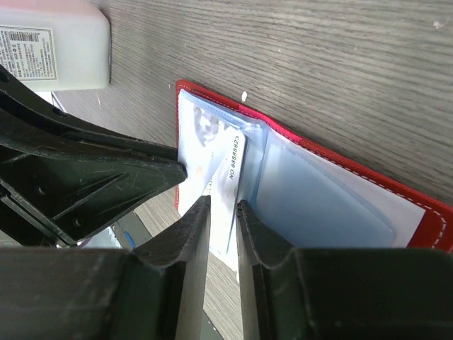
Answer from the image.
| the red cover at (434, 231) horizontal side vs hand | Right. |
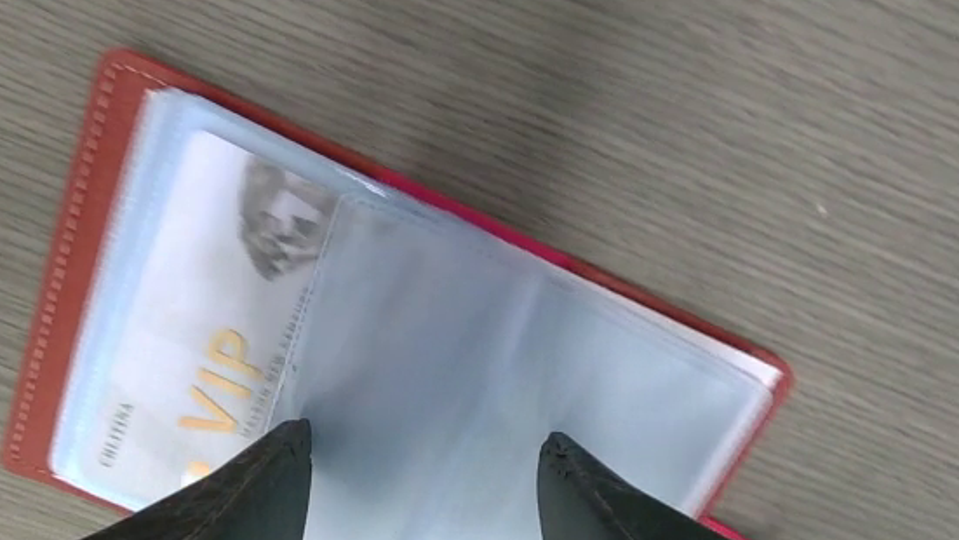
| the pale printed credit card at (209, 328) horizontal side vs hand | Left. |
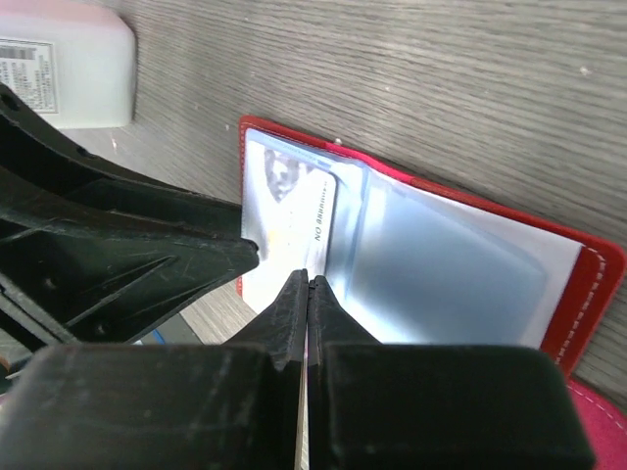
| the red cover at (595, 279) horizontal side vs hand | Right. |
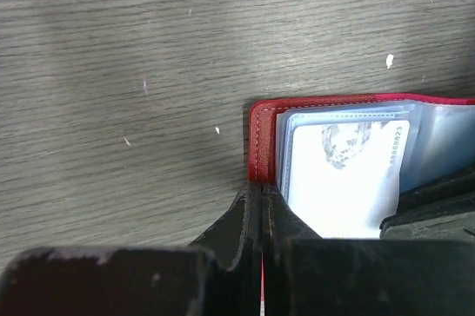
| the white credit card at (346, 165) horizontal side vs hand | Right. |
